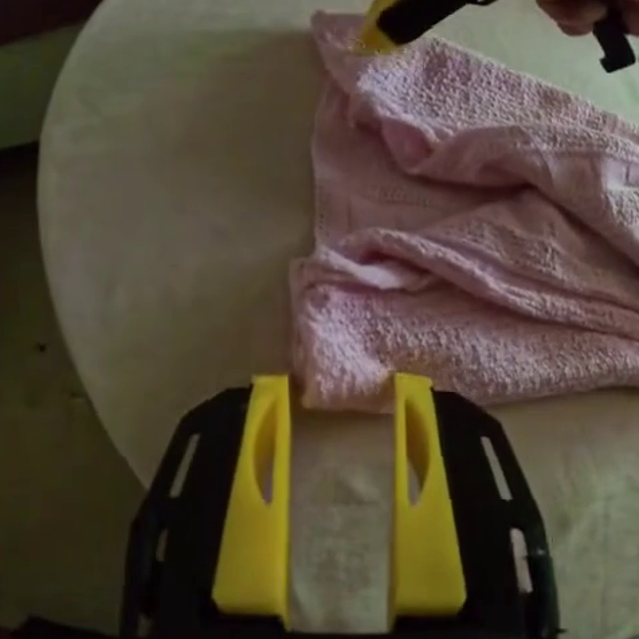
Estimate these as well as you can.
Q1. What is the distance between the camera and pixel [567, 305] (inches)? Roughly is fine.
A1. 7 inches

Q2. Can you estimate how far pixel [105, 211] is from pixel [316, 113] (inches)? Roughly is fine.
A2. 5 inches

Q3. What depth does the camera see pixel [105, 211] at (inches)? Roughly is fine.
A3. 7 inches

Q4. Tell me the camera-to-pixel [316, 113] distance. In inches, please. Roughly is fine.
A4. 8 inches

